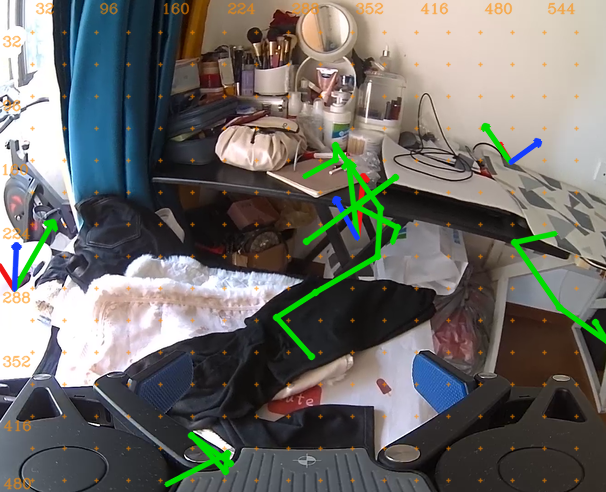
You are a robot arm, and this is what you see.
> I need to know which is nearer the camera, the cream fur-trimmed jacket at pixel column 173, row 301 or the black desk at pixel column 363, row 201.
The cream fur-trimmed jacket
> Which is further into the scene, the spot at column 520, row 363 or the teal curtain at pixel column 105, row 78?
The spot at column 520, row 363
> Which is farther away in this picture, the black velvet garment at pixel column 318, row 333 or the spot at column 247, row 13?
The spot at column 247, row 13
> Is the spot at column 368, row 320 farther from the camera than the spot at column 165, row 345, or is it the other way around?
The spot at column 368, row 320
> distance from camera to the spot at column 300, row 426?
Roughly 47.6 centimeters
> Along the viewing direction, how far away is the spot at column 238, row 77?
Roughly 100.8 centimeters
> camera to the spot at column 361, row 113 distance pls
Roughly 102.9 centimeters
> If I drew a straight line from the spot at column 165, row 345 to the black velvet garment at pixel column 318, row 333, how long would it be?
Roughly 28.4 centimeters
